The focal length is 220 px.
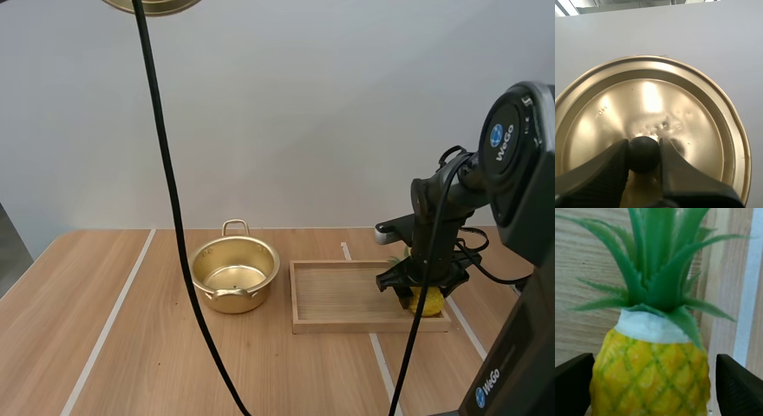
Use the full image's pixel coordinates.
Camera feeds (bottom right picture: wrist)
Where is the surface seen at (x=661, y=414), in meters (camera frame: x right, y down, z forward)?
(0.001, 0.039, 0.084)

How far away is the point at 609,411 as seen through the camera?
3.46 inches

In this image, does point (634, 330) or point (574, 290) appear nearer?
point (634, 330)

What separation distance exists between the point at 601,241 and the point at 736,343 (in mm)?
117

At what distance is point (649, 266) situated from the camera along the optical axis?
0.274ft

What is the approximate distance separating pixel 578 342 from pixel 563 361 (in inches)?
0.55

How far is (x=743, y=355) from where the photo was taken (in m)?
0.161

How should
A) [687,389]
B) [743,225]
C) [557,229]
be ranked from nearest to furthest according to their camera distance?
[687,389] → [557,229] → [743,225]

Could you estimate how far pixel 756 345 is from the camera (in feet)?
0.531

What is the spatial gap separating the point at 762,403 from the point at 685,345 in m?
0.036

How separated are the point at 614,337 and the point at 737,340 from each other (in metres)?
0.103

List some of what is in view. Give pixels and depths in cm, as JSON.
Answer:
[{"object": "yellow toy pineapple", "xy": [651, 385], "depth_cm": 8.3}]

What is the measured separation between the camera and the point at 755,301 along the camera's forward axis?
157mm

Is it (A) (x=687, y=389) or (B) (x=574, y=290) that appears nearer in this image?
(A) (x=687, y=389)

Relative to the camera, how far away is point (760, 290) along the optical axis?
0.156 m

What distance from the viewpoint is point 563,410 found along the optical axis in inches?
3.52

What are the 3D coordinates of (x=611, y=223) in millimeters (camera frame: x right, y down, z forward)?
(-28, -52, 128)

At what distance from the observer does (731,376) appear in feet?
0.293
